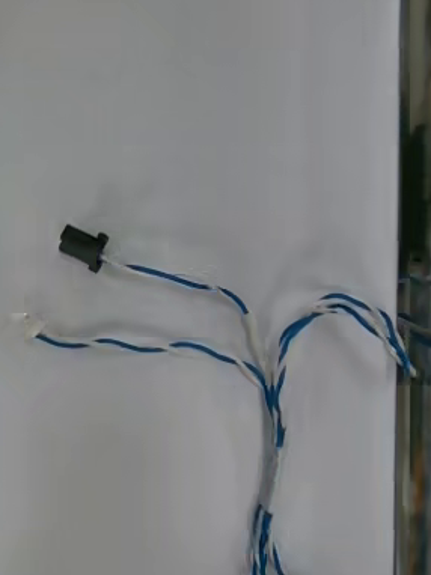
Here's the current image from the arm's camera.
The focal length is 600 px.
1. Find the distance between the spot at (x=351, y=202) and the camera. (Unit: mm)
Around 141 mm
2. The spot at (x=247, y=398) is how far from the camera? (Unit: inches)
Around 5.8 in
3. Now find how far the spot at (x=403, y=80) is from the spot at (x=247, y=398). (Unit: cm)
Around 8.1 cm
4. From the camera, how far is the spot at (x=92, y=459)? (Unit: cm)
Around 15.0 cm
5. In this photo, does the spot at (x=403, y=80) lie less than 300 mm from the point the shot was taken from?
Yes
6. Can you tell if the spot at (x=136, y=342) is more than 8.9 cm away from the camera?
Yes
